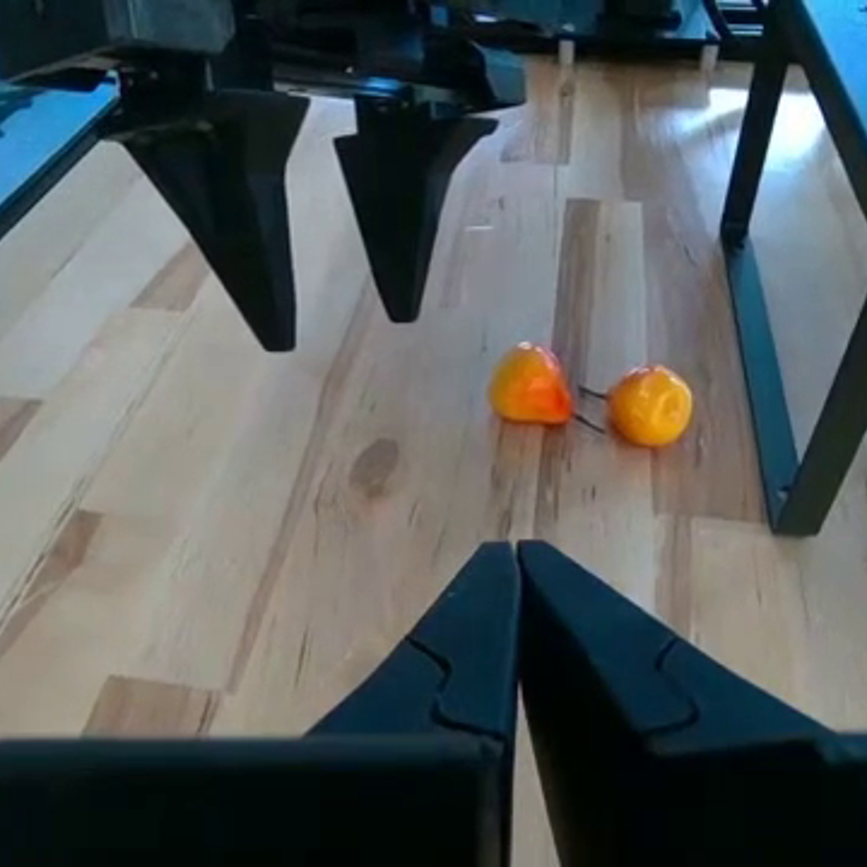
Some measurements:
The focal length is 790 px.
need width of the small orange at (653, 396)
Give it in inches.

It's about 1.2 in across.

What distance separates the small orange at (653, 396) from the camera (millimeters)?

The depth is 304 mm.

